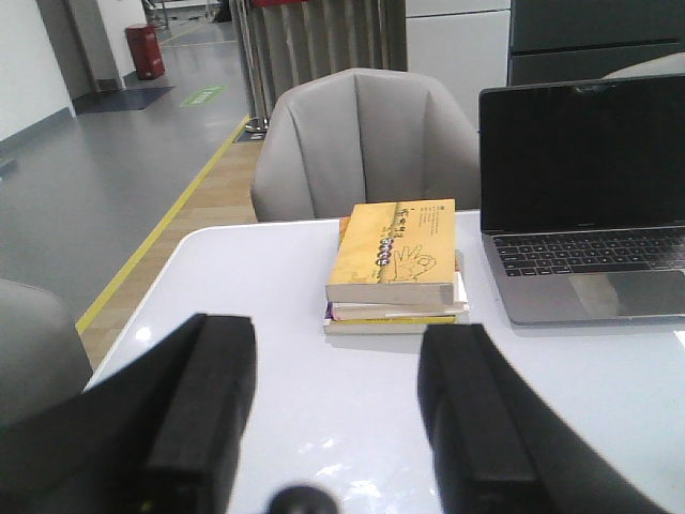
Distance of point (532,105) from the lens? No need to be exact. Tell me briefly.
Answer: Approximately 0.71 m.
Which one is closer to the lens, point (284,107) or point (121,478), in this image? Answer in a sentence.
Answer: That's point (121,478).
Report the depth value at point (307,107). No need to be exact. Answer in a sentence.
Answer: I'd estimate 1.08 m.
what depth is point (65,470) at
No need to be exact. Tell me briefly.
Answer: 0.06 m from the camera.
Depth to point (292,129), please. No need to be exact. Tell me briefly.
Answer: Roughly 1.08 m.
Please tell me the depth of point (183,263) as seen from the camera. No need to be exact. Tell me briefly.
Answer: About 0.79 m from the camera.
